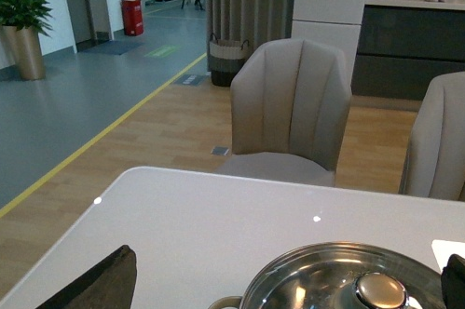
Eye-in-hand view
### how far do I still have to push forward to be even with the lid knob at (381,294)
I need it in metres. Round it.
0.14 metres

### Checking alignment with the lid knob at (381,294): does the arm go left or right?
right

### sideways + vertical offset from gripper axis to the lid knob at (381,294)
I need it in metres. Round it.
right 0.10 metres and down 0.16 metres

